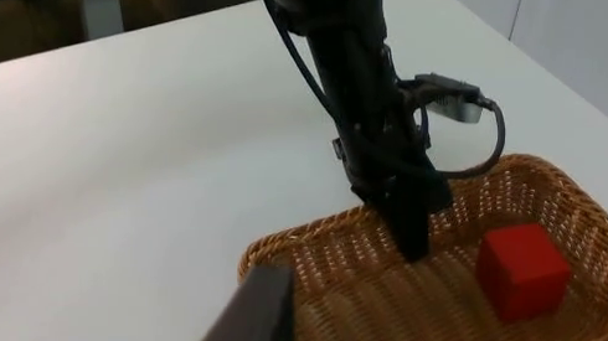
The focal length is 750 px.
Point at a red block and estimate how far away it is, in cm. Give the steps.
Pixel: (523, 274)
Endpoints: (497, 229), (546, 313)
Apparent size = sqrt((546 - 497)^2 + (313 - 229)^2) = 97 px
Actual size: about 7.6 cm
Depth = focal length * actual size / apparent size = 750 * 7.6 / 97 = 58.8 cm
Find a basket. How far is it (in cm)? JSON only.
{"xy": [385, 320], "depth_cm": 60.9}
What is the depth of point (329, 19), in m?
0.540
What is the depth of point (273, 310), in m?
0.096
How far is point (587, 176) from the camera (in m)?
0.784
